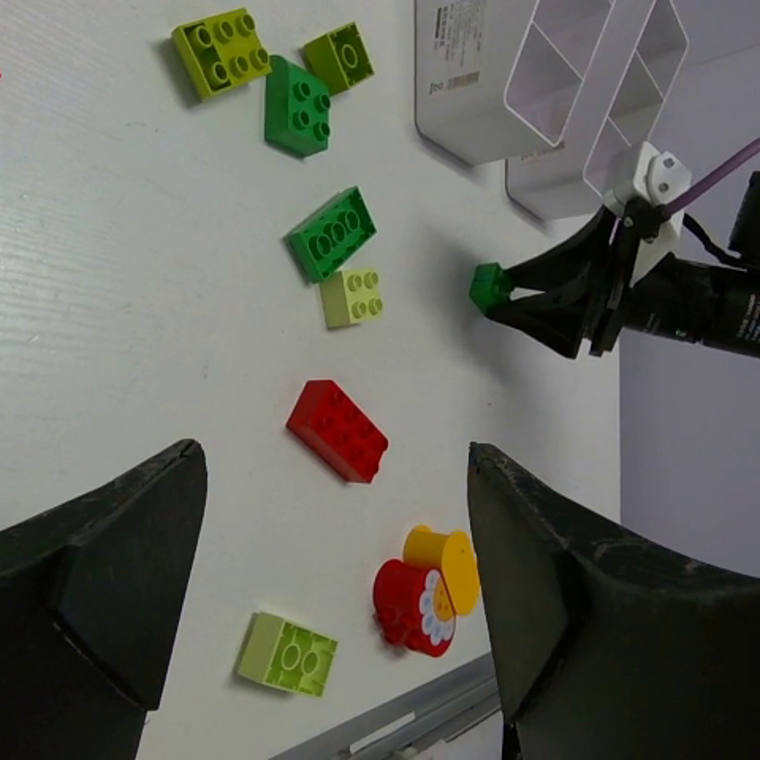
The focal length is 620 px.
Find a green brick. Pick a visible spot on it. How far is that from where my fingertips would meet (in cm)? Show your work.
Where the fingertips would meet: pixel (334, 456), depth ≈ 14.9 cm
Green brick: pixel (285, 656), depth ≈ 31.8 cm
Forward = object depth - fingertip depth = 31.8 - 14.9 = 16.9 cm
Right of the fingertips ≈ -3.1 cm
Down from the fingertips ≈ 12.2 cm
Distance = √(forward² + right² + down²) = √(16.9² + (-3.1)² + 12.2²) = 21.1 cm
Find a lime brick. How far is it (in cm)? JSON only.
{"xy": [222, 54], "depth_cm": 29.4}
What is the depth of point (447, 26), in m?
0.438
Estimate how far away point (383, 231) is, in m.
0.421
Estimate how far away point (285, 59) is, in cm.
33.3
